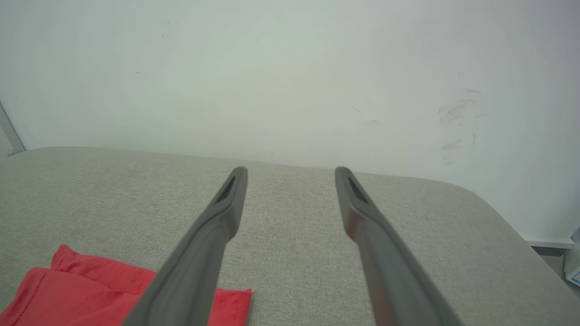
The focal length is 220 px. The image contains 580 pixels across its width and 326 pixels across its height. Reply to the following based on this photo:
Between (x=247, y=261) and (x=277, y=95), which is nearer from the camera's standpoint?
(x=247, y=261)

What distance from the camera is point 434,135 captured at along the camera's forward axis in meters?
0.579

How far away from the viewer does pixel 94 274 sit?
22.1 cm

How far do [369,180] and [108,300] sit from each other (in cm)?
43.2

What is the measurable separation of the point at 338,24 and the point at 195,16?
342 millimetres

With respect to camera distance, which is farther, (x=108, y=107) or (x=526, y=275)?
(x=108, y=107)

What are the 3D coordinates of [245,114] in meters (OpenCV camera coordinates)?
(-0.119, -0.129, 0.619)

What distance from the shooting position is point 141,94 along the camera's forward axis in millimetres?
633

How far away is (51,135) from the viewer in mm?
754

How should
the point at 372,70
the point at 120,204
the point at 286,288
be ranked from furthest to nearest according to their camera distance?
1. the point at 372,70
2. the point at 120,204
3. the point at 286,288

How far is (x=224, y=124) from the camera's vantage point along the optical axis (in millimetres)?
639

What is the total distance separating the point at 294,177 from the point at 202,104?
36.1cm

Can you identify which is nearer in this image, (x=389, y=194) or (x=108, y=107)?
(x=389, y=194)

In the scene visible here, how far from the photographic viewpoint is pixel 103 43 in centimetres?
58.0

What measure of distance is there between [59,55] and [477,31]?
1094 mm

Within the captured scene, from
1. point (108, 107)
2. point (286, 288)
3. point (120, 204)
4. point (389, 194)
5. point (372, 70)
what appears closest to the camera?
point (286, 288)

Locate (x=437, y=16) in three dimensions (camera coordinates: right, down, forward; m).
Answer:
(0.321, -0.311, 0.463)

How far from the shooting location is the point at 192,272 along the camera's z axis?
61 mm

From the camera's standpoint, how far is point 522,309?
22.6 cm

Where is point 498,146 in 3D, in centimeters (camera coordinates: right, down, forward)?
(55.8, -3.5, 56.7)

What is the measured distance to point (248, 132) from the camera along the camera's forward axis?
64.2 centimetres

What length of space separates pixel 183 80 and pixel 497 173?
90.6 cm

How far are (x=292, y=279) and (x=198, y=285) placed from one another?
0.214m
